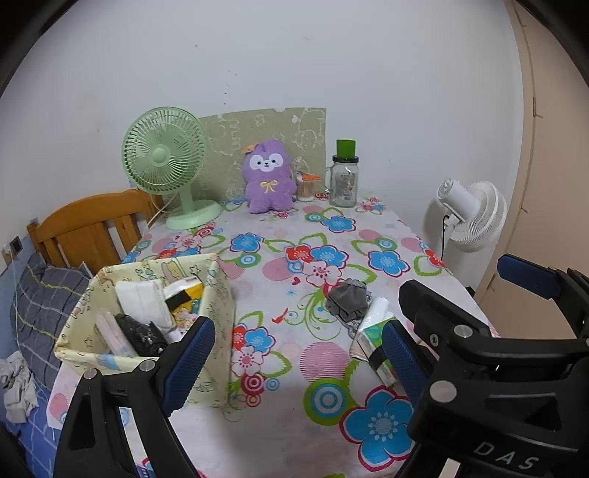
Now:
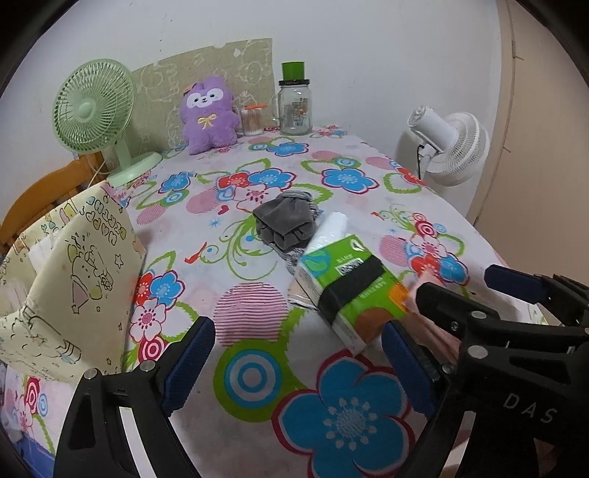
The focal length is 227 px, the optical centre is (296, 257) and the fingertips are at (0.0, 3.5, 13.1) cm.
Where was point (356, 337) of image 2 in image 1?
[391, 375]
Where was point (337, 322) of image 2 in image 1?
[381, 368]
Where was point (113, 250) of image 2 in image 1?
[225, 311]
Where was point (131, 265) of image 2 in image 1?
[231, 320]
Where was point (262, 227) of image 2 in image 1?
[333, 305]
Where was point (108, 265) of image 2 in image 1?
[224, 322]
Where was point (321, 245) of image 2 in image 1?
[374, 322]
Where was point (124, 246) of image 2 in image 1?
[228, 306]
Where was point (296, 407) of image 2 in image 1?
[353, 417]
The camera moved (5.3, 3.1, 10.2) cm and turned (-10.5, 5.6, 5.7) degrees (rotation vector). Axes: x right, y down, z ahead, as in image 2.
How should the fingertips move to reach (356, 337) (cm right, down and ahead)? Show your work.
In image 1: (391, 375)
Lens distortion: too large to triangulate
Depth by eye: about 12.3 cm
Right of the camera: about 3.5 cm
Down from the camera: about 4.7 cm
Offset = (right, down, depth) - fingertips = (3.5, 4.7, 12.3) - (0.0, 3.5, 13.1) = (3.5, 1.2, -0.8) cm
Between the fingers? maybe
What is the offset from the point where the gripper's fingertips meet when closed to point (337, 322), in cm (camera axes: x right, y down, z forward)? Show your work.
In image 1: (381, 368)
Lens distortion: too large to triangulate
Depth by eye: about 13.6 cm
Right of the camera: about 2.5 cm
Down from the camera: about 4.1 cm
Offset = (right, down, depth) - fingertips = (2.5, 4.1, 13.6) - (0.0, 3.5, 13.1) = (2.5, 0.6, 0.5) cm
Between the fingers? maybe
